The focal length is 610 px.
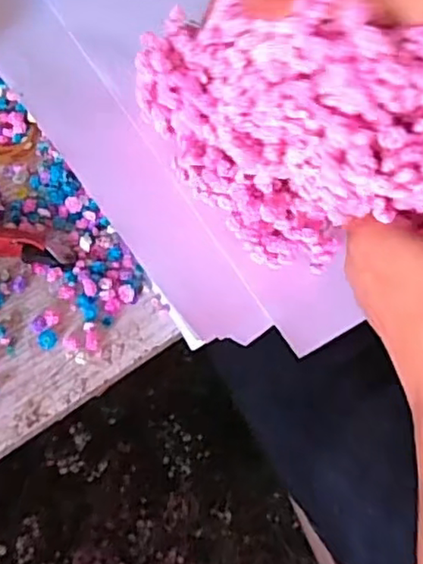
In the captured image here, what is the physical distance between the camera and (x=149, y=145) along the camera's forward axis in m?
0.414

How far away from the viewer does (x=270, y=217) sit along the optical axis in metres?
0.352

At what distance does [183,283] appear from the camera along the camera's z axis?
15.07 inches

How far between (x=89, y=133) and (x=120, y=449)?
561mm

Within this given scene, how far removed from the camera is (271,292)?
390 mm

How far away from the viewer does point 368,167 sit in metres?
0.296

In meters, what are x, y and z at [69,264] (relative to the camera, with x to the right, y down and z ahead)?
(-0.091, -0.012, 0.380)

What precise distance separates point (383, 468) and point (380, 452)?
0.011m

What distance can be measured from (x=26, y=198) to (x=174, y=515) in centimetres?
55.8

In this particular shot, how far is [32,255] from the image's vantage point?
14.81 inches

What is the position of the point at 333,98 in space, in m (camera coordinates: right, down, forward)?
(0.058, -0.091, 0.298)

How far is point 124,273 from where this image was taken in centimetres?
39.1

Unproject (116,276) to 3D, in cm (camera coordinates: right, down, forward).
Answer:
(-6.2, -0.5, 38.9)

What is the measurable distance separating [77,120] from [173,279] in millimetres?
134

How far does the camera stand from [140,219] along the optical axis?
398 millimetres

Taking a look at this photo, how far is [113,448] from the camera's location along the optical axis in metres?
0.863
